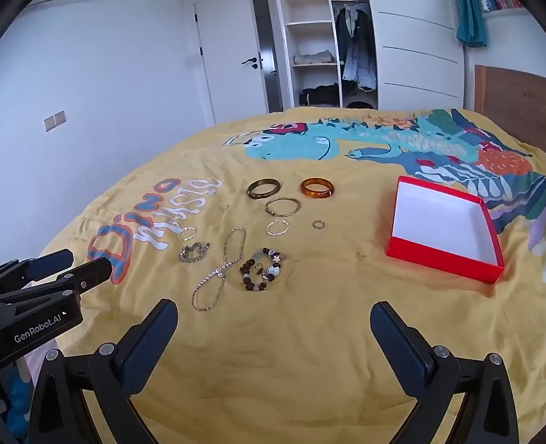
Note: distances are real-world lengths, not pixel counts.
1. Between the spot at (430,84) and the spot at (191,412), how far is it? A rough figure will do.
Approximately 2012 millimeters.
2. Depth of the spot at (191,412) from the viewer? A rough figure will do.
Approximately 160 millimeters.
3. Of the two, the spot at (392,388) and the spot at (462,242), which is closest to the camera?
The spot at (392,388).
4. Seen from the camera, which is farther off, the spot at (254,177) or the spot at (273,236)?
The spot at (254,177).
5. Estimate, in the real 3D scene, the distance from the spot at (254,177) to the spot at (392,388). A rough figure will do.
Approximately 528 millimeters.
6. Find how much deeper the spot at (430,84) is than the spot at (145,289) in this image. A rough figure will do.
Approximately 845 millimeters.
7. Give an estimate of the distance between the spot at (462,242) and the spot at (273,236). A rough figure will do.
Approximately 342 millimeters.
